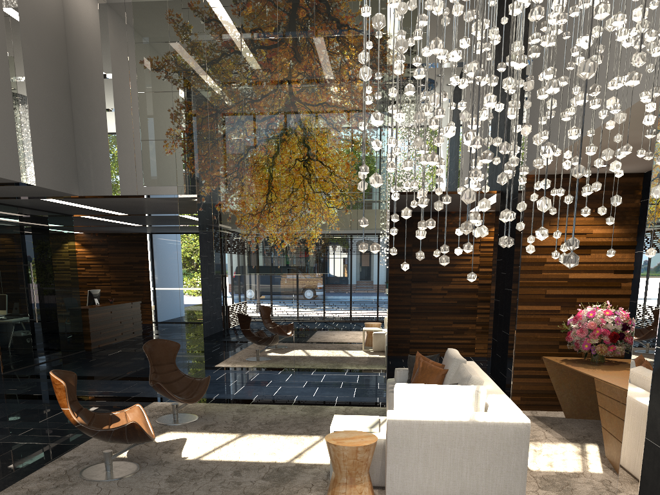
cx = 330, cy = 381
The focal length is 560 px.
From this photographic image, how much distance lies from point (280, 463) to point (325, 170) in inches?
155

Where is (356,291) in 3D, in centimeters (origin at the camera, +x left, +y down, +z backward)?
(-39, -132, -818)

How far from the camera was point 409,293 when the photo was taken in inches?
432

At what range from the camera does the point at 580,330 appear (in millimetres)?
5807

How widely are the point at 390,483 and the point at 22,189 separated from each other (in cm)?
666

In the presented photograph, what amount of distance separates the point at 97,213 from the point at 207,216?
190 inches

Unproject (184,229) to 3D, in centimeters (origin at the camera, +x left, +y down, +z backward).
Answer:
(191, -199, -732)

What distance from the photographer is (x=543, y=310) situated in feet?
21.8

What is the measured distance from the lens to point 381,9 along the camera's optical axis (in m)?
6.58

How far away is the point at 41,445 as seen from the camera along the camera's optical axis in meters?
5.61

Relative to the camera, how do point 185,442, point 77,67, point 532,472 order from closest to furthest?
point 532,472 < point 185,442 < point 77,67

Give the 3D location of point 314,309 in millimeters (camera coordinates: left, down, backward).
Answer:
(226, -1064, -8288)

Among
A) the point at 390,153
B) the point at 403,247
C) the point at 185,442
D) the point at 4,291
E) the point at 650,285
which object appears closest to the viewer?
the point at 390,153

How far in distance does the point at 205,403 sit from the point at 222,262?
6.19ft

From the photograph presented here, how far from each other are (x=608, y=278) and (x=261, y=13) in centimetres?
523

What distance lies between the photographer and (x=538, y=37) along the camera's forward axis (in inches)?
64.0

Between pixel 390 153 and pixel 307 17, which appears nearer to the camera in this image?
pixel 390 153

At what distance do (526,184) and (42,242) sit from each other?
8.57m

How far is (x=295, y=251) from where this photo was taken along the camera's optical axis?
7240 mm

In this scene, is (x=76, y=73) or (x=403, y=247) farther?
(x=403, y=247)

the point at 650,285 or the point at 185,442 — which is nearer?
the point at 650,285

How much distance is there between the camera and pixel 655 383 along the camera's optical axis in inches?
129

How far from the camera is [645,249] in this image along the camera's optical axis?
3420mm
